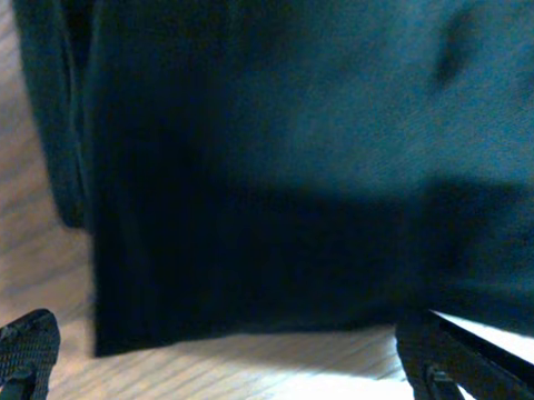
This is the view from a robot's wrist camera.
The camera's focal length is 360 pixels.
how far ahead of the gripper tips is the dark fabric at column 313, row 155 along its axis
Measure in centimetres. Roughly 2.5 centimetres.
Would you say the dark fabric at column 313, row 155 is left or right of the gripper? The answer is right.
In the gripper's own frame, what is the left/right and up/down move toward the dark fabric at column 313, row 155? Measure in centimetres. The gripper should go 2.4 centimetres right and 3.9 centimetres up.
